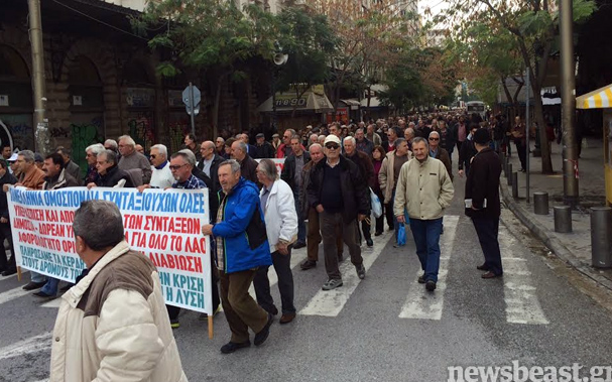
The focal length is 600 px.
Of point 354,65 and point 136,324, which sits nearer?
point 136,324

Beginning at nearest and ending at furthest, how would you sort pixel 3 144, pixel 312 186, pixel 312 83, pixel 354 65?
pixel 312 186
pixel 3 144
pixel 312 83
pixel 354 65

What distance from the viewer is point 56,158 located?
778 cm

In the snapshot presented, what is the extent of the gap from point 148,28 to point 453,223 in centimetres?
1132

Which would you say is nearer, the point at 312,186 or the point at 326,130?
the point at 312,186

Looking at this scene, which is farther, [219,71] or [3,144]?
[219,71]

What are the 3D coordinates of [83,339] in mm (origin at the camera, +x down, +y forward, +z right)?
(587, 2351, -883)

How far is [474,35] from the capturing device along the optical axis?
1616 cm

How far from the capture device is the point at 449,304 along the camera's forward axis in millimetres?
6626

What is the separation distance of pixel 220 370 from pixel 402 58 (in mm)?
38188

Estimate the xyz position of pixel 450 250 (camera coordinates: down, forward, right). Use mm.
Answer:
(947, 9519, 2295)

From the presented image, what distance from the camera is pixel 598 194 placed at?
47.6ft

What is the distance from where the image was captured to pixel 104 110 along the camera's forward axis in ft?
66.0

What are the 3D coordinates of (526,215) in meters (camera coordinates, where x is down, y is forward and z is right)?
(0.50, 12.27, 4.52)

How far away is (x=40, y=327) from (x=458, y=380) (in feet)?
14.5

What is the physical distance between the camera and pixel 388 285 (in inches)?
296

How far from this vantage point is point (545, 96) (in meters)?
36.7

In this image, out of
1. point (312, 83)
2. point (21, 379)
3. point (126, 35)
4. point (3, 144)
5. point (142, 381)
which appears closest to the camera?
point (142, 381)

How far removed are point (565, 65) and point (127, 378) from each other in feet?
40.0

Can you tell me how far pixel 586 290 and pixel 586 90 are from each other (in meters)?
30.7

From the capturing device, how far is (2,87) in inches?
633

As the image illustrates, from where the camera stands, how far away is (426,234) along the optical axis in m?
7.32

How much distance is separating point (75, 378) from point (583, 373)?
3964mm
